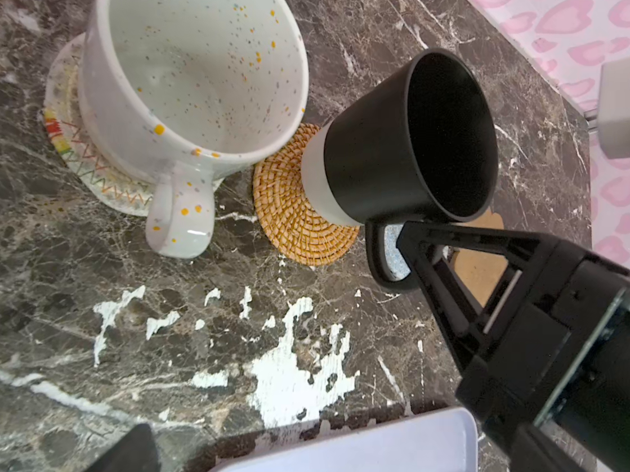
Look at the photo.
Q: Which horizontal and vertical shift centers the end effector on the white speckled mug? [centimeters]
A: Left: 8.3 cm; up: 6.4 cm
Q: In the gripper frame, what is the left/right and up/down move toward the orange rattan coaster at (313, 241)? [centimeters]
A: Left: 1.1 cm; down: 5.2 cm
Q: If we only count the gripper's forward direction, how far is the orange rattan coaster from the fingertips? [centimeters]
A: Roughly 20.0 cm
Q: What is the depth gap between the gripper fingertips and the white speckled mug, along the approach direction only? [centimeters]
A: Roughly 19.2 cm
